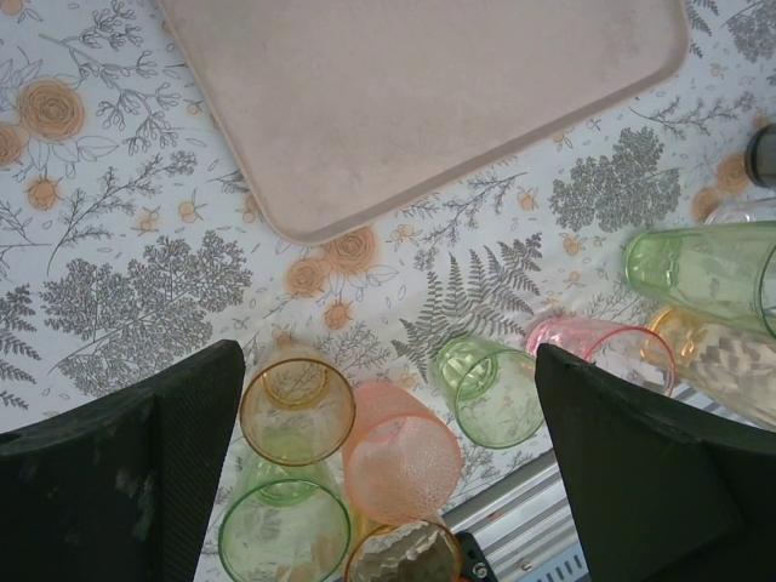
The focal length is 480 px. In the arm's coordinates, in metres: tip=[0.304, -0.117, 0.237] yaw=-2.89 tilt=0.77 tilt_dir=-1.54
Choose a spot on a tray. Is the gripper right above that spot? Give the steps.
Tray: pixel (354, 106)
Spot straight below the gripper: (329, 280)
Gap right in the image ≈ 0.020 m
Gap up in the image ≈ 0.131 m
Image right, in the arm's axes = (cos(yaw), sin(yaw)) = (cos(-2.89), sin(-2.89)) = (-0.969, -0.249)
Image up, in the arm's axes = (-sin(yaw), cos(yaw)) = (0.249, -0.969)
Move = gap right · image right + gap up · image up = 0.020 · (-0.969, -0.249) + 0.131 · (0.249, -0.969) = (0.013, -0.132) m
Goal = tip + move = (0.304, -0.117) + (0.013, -0.132) = (0.317, -0.249) m
Distance to move = √(0.013² + (-0.132)²) = 0.133 m
Lined up (within 0.02 m)? 0.133 ≥ 0.02, so no
